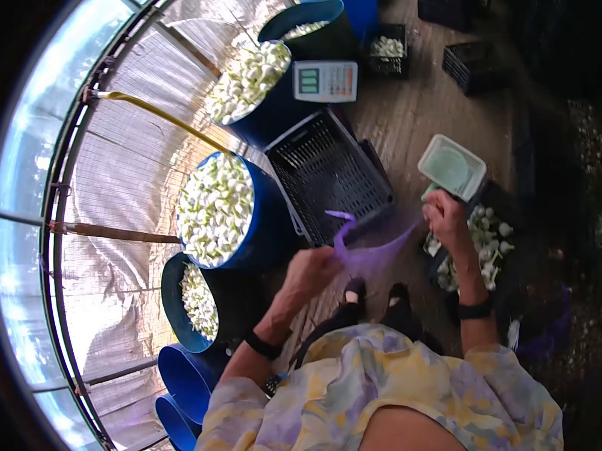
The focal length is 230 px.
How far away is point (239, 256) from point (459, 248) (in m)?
0.886

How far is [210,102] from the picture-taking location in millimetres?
1148

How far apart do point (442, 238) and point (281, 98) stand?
97.8 centimetres

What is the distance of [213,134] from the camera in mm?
2689

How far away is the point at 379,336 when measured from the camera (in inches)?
10.91

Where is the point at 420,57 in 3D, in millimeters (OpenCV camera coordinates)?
(801, -1261, 1186)

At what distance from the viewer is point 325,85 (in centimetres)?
69.7

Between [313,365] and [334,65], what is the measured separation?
2.683 ft

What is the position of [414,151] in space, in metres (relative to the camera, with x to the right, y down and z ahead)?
(0.632, -0.432, 1.155)

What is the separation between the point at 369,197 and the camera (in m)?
0.873

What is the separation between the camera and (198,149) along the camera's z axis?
2.790 m

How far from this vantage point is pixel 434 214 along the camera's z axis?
352 millimetres

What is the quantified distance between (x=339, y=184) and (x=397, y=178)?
1.466 feet

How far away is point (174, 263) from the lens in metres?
1.397

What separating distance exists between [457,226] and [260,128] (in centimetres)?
120.6

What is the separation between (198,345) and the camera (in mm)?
1259

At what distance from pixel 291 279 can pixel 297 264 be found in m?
0.028

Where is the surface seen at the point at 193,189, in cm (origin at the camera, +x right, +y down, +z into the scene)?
(-59.6, -19.6, 115.9)
